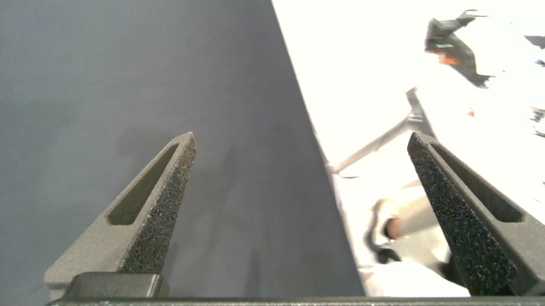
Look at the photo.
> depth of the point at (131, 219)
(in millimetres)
Around 86 millimetres.
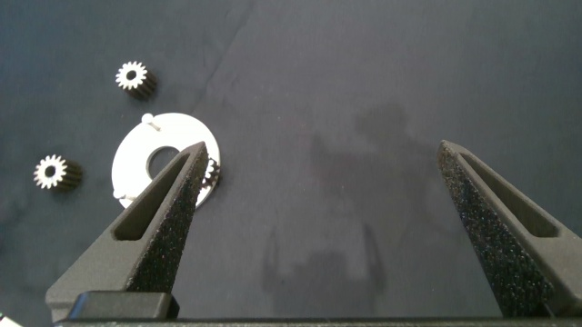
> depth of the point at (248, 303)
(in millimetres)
Around 327 millimetres.
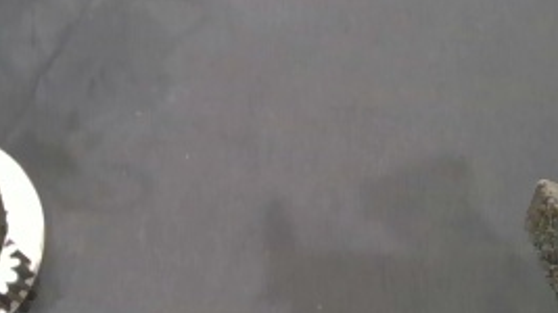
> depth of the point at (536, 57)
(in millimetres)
Around 442 millimetres.
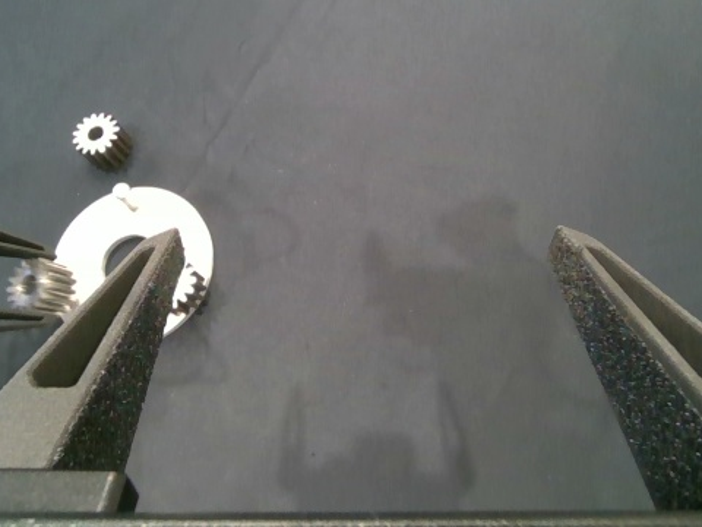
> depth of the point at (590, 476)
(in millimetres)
Around 328 millimetres.
